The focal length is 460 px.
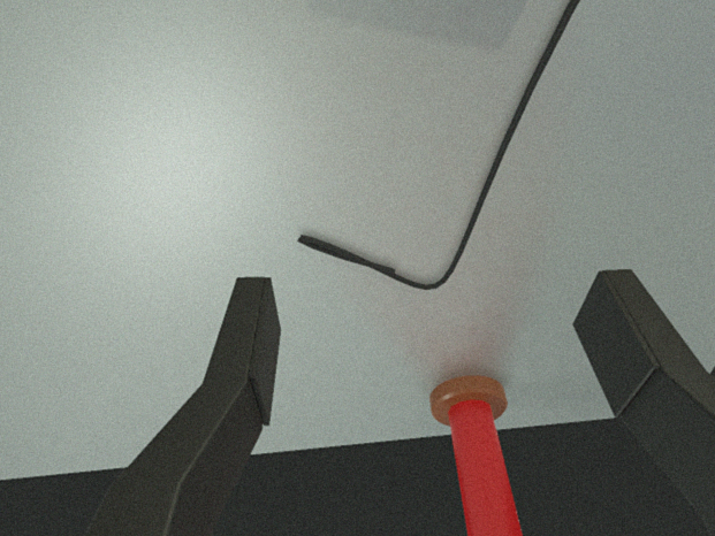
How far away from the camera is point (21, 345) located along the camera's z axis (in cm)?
47.9

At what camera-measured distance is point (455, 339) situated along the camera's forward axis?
0.483m

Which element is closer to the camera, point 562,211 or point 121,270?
point 562,211

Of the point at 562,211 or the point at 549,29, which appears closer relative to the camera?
the point at 549,29

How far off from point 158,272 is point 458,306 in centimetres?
27.8

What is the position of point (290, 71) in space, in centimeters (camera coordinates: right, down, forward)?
(-4.2, -12.2, 28.8)

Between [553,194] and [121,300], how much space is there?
15.33 inches

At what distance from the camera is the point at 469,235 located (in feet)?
1.236

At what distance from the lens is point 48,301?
433 mm

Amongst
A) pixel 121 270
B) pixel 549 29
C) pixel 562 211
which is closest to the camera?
pixel 549 29

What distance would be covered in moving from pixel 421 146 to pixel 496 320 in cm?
21.5

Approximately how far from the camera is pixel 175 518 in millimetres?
74

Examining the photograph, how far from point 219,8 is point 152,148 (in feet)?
0.360

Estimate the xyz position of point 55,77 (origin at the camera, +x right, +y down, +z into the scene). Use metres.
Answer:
(-0.188, -0.119, 0.289)

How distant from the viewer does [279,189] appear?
349 millimetres

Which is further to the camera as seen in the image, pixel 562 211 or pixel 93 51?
pixel 562 211

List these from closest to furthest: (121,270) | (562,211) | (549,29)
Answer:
1. (549,29)
2. (562,211)
3. (121,270)

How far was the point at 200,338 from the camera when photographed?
0.475 m

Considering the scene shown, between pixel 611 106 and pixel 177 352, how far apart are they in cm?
45.0

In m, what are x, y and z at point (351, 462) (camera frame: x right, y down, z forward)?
(-0.032, 1.114, 2.641)

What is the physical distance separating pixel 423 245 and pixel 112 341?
0.333 meters

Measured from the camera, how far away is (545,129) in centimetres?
31.8

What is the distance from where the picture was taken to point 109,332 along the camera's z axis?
46.7 centimetres
